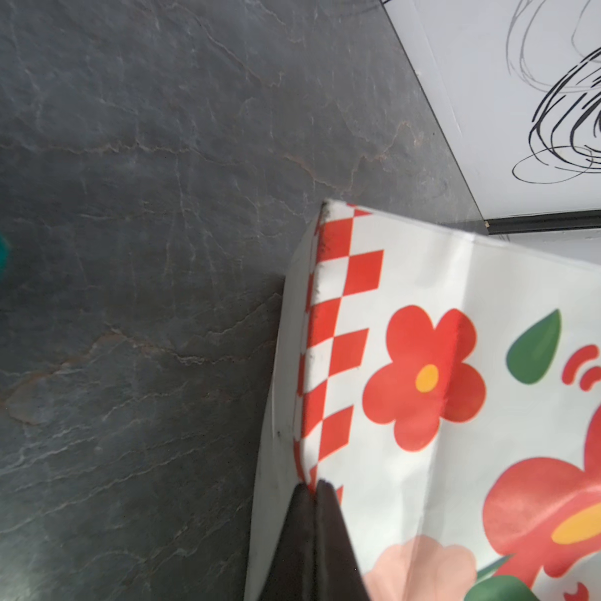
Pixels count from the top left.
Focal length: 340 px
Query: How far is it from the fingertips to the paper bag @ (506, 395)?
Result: 2.6in in a straight line.
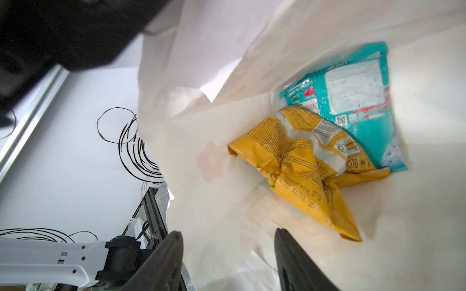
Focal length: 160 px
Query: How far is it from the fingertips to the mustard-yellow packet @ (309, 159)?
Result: 5.1in in a straight line.
